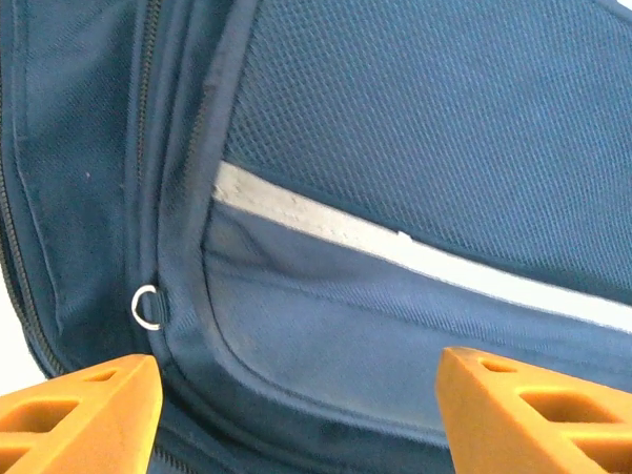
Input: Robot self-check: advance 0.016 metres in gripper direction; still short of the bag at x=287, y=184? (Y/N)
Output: Y
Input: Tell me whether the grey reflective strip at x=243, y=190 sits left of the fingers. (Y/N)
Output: Y
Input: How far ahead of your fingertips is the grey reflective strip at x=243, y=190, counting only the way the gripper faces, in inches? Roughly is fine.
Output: ~1 inch
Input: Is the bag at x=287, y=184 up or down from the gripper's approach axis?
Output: up
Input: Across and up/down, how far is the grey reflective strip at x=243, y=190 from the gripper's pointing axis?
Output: left by 0.013 metres, up by 0.034 metres
